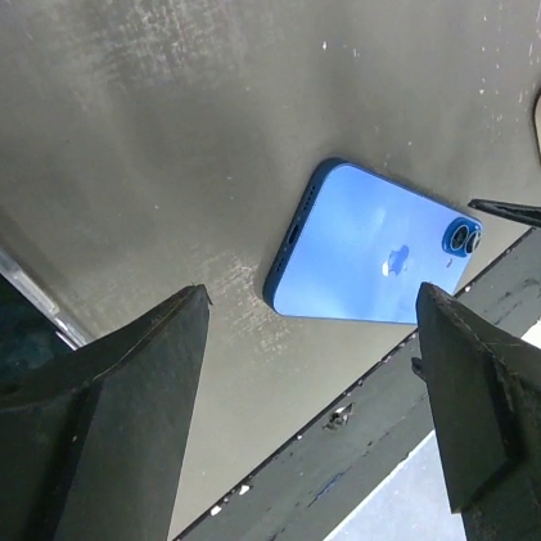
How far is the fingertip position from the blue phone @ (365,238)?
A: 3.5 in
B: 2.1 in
A
